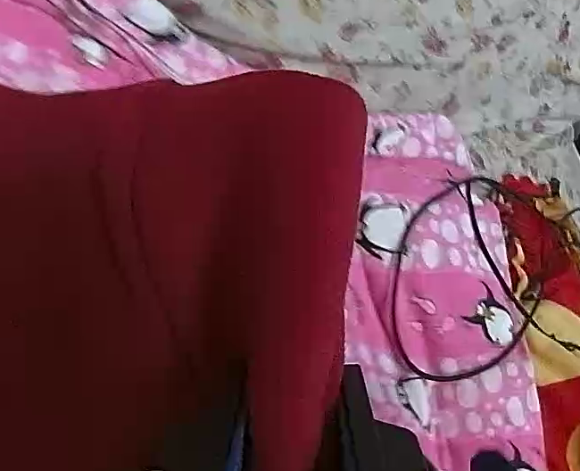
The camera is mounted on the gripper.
Now find how far the surface at column 404, row 384 is from the surface at column 546, row 91. [cm]
=> 46.1
Is the separation between the surface at column 505, row 321 and the camera under 20cm? Write 1 for yes and 0 for no.
=> 0
Looking at this photo, would you say the surface at column 550, row 316 is nearer to the camera than the surface at column 404, row 384? Write 1 for yes and 0 for no.
=> 0
What's the depth of the surface at column 546, row 91 in this frame (cm)?
=> 64.1
Find the distance between the surface at column 513, row 324 and the camera. [cm]
=> 43.6
Which of the surface at column 96, row 37 and the surface at column 459, row 185 is at the greater distance from the camera?
=> surface at column 459, row 185
I'd like to know the distance between the surface at column 550, row 316 and the surface at column 96, row 37. [cm]
=> 44.4
